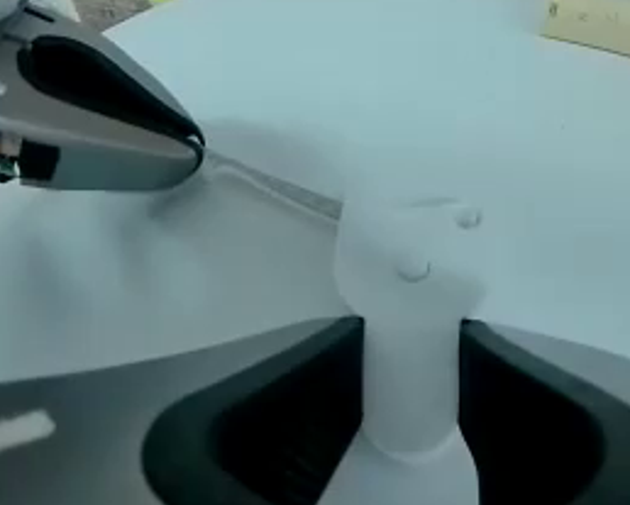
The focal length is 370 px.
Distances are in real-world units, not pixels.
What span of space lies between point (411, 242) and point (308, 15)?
0.978ft

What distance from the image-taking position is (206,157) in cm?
21.3

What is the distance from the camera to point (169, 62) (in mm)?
306

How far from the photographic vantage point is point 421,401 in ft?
0.384

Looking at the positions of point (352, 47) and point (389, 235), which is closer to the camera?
point (389, 235)

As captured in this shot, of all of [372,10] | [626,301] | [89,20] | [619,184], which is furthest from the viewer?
[89,20]

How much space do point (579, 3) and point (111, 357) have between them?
34.6cm

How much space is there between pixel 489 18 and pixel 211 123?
0.810 ft

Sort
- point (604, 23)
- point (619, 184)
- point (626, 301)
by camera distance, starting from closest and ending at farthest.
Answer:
point (626, 301), point (619, 184), point (604, 23)

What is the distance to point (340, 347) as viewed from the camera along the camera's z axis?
0.106 metres

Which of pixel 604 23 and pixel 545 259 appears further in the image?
pixel 604 23

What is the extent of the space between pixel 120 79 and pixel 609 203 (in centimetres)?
23.7

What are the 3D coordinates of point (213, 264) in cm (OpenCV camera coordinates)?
(-4.4, 0.6, 16.8)

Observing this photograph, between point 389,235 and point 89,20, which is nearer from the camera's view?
point 389,235

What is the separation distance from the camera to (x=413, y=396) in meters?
0.118

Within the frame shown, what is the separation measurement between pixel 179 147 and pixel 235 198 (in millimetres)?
38

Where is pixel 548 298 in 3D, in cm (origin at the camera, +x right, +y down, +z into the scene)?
(8.2, 2.1, 11.9)

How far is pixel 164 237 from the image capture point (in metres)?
0.183

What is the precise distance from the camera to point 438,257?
120 mm

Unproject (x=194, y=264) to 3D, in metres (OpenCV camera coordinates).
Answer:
(-0.053, 0.006, 0.171)

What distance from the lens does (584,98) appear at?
16.7 cm

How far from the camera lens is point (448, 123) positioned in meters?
0.184

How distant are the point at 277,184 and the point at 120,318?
9.4 cm
